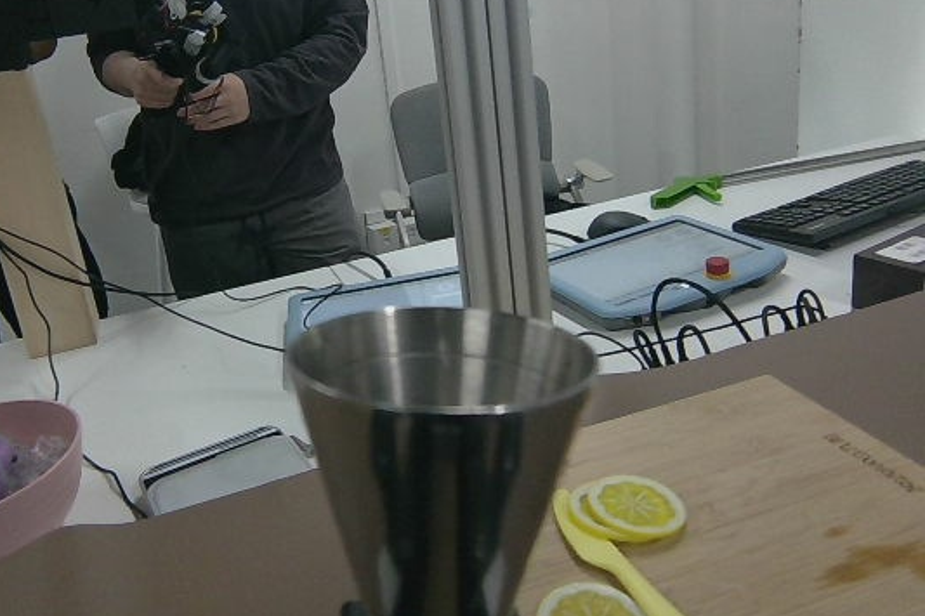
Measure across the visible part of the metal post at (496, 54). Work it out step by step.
Real size ≈ 6.5 cm
Edges: (438, 60), (530, 51)
Apparent size = sqrt((530 - 438)^2 + (60 - 51)^2) = 92 px
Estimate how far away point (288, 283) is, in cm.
127.9
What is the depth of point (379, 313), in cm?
20.4
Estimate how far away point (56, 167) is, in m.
1.10
